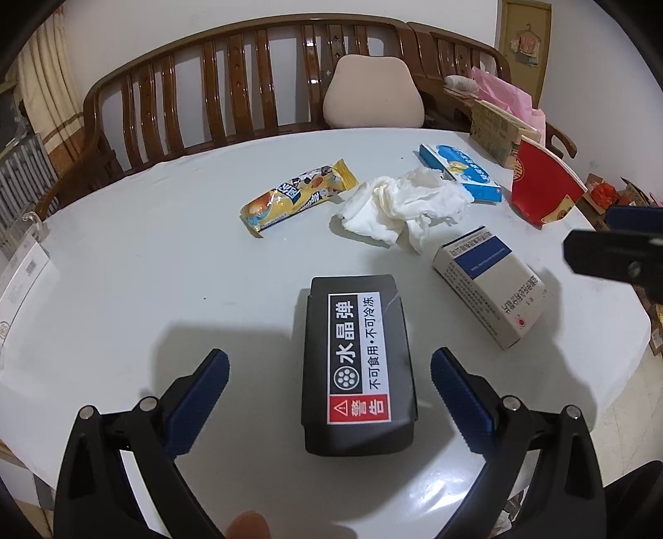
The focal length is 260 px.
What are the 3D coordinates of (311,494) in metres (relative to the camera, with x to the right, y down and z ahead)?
(-0.009, 0.109, 0.095)

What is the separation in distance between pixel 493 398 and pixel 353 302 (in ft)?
0.277

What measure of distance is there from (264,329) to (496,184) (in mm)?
272

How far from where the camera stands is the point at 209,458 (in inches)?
4.08

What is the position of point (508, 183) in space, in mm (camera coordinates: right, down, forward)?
(244, -130, 266)

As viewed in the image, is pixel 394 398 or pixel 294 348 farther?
pixel 294 348

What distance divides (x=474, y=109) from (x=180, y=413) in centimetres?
52.4

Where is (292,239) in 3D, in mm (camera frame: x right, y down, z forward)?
(-30, -32, 203)

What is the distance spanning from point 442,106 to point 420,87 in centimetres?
16.8

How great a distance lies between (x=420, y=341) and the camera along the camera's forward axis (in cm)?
14.6

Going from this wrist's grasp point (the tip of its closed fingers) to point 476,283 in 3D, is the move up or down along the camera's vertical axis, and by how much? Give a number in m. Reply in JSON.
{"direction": "up", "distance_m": 0.032}

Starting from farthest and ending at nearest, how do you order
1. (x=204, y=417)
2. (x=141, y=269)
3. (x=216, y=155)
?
(x=216, y=155) > (x=141, y=269) > (x=204, y=417)

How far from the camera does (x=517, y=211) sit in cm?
22.7

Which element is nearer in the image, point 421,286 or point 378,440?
point 378,440

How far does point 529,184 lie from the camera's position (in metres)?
0.209

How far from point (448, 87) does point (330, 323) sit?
1319mm

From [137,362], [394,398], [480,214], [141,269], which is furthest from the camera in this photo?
[480,214]

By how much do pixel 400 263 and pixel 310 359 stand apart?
104 millimetres

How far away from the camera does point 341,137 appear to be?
0.340 meters

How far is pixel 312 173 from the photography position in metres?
0.201

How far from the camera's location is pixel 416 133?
360 millimetres

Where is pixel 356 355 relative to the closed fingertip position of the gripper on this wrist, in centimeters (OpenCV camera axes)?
(1.3, 0.1, -1.5)

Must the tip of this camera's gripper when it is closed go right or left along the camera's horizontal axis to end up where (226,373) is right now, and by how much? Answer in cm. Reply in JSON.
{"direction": "left", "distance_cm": 4.8}

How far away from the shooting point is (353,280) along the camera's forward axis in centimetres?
14.3

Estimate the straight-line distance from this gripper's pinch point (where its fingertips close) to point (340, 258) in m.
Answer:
0.077

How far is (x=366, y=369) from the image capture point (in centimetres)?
11.0

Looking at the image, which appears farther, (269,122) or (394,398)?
(269,122)
